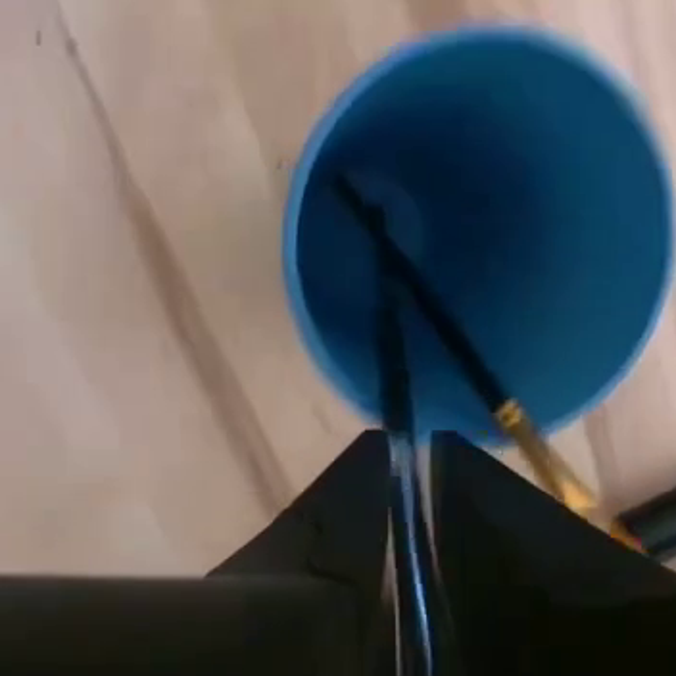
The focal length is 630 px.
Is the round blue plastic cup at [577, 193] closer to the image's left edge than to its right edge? no
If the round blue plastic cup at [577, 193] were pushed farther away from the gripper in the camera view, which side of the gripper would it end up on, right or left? right
